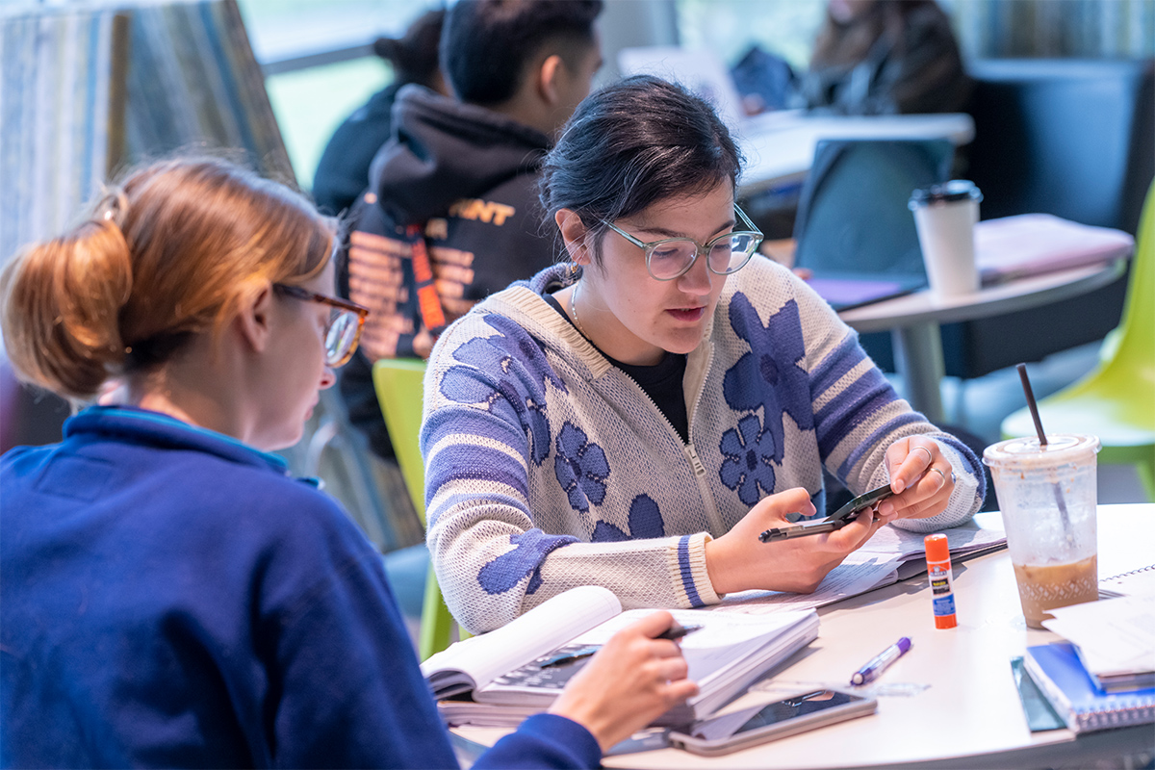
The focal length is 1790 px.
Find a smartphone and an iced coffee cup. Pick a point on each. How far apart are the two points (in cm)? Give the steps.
Smartphone: at (770, 722), depth ≈ 130.2 cm
Iced coffee cup: at (1047, 517), depth ≈ 139.8 cm
Offset in the image plane ≈ 26.7 cm
Depth offset = 139.8 − 130.2 = 9.6 cm
Total distance = √(offset in the image plane² + depth offset²) = √(26.7² + 9.6²) = 28.4 cm
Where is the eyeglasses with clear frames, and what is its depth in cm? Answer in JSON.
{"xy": [688, 250], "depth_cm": 167.9}
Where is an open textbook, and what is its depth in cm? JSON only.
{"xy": [584, 627], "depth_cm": 146.0}
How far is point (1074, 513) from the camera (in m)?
1.399
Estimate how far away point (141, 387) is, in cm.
128.1
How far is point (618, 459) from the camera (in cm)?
174.8
